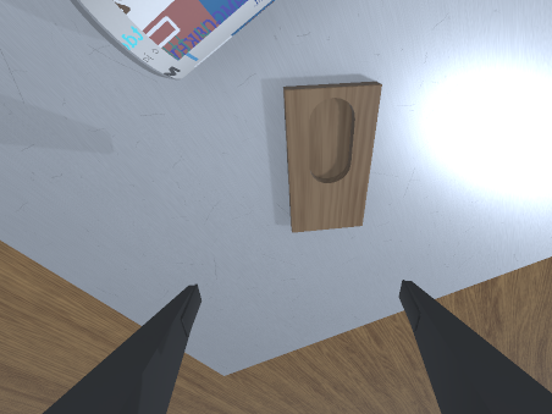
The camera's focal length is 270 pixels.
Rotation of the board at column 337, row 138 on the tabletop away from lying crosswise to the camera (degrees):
86
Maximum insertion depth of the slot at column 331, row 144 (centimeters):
0.8
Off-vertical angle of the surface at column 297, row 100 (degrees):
90
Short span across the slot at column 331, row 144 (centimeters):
3.3
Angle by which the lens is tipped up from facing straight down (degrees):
36
